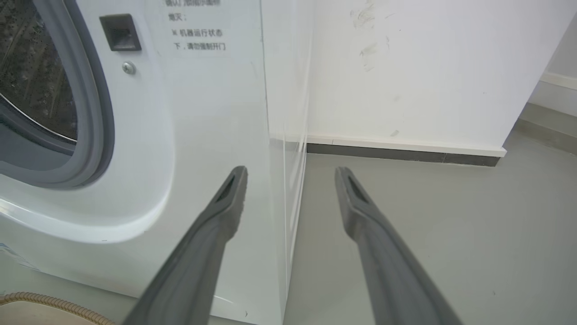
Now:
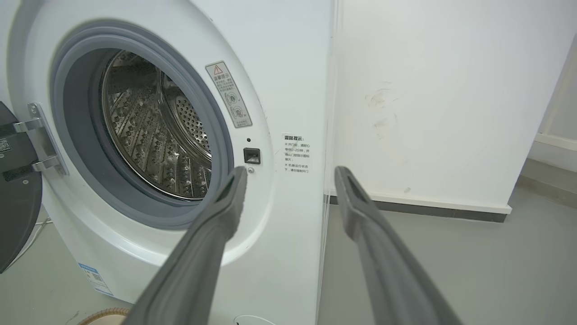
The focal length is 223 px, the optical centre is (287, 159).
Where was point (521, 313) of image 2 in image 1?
[516, 263]
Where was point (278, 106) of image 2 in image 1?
out of view
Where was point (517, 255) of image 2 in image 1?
[509, 201]
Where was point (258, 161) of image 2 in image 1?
[135, 46]
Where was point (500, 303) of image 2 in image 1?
[493, 253]
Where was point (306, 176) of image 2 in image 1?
[224, 56]
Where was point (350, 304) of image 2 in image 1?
[327, 262]
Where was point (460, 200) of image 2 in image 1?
[452, 143]
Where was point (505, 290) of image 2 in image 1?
[497, 238]
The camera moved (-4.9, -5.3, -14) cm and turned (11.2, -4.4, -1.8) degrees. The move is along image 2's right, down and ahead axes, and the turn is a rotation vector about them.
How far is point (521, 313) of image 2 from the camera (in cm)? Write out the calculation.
Match in image 1: (516, 263)
Lens distortion: too large to triangulate
Depth by eye ≈ 53.0 cm
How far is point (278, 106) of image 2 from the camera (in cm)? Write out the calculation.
Match in image 1: out of view, so can't triangulate
Depth by eye ≈ 24.8 cm
